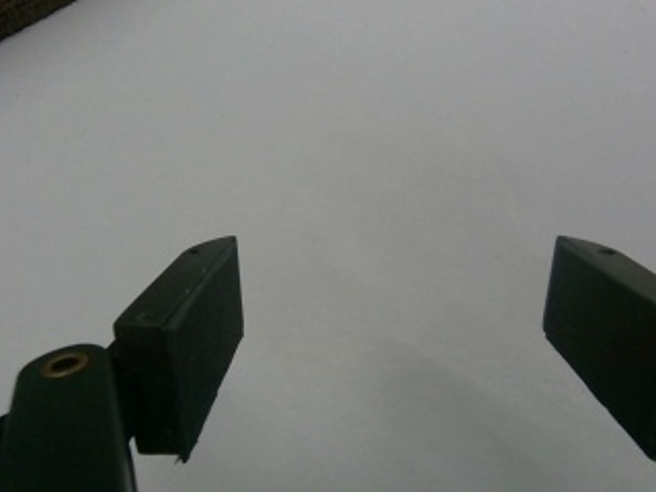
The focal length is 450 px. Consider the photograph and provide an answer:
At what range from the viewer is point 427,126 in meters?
0.209

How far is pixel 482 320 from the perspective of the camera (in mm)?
157

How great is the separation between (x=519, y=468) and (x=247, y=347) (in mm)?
99

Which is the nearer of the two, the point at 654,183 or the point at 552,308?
the point at 552,308

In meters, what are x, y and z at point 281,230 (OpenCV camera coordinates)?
(-0.019, -0.007, 0.191)

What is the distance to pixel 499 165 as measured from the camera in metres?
0.191

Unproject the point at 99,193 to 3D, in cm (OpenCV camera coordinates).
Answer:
(-10.9, -2.5, 21.9)

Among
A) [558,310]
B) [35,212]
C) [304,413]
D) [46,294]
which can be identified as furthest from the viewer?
[35,212]

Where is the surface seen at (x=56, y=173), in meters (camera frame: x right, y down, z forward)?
(-0.136, -0.037, 0.230)

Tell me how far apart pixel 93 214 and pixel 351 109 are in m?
0.133

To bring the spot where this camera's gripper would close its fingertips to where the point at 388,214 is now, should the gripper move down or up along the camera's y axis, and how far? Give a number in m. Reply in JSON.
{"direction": "up", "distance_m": 0.022}

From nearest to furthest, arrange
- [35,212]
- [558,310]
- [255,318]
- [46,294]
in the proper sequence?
[558,310] → [255,318] → [46,294] → [35,212]

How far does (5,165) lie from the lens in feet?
0.783

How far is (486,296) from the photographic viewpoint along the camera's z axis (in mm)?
162

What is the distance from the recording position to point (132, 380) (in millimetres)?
70

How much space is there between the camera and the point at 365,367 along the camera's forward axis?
0.155 m

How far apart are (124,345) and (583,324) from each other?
3.32 inches

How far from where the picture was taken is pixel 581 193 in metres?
0.178

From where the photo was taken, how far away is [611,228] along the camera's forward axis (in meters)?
0.168

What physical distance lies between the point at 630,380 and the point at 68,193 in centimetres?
23.6

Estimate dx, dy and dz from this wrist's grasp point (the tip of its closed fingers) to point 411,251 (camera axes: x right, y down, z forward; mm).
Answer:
(18, -6, 65)

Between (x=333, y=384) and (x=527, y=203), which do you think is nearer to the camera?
(x=333, y=384)

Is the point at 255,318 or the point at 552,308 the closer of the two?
the point at 552,308

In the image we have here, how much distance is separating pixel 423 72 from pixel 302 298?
13.7 cm

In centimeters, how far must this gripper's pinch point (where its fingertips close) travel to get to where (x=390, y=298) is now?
5.8

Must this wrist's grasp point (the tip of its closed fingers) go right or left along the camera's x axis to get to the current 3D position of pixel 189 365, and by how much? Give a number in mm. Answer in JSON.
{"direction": "left", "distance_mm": 38}

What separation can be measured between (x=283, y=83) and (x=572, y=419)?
0.667 feet
